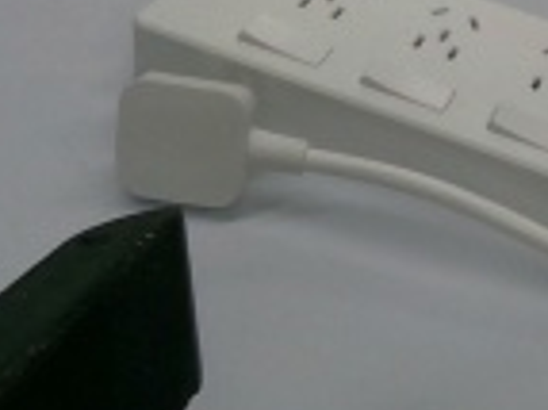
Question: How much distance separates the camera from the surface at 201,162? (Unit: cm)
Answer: It's about 25.1cm away.

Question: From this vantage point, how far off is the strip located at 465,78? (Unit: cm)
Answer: Depth: 27.2cm.

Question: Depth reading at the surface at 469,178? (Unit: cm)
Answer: Its depth is about 25.8cm.

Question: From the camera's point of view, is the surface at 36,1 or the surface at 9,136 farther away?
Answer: The more distant is the surface at 36,1.

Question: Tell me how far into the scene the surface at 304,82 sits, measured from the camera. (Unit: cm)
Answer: 26.7cm or so.

